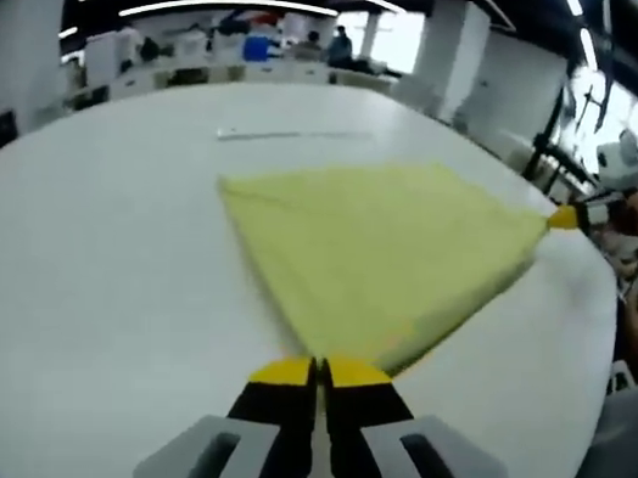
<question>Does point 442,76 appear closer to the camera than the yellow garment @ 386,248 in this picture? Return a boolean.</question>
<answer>false</answer>
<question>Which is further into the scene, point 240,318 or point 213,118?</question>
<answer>point 213,118</answer>
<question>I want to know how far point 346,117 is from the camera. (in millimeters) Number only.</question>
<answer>543</answer>
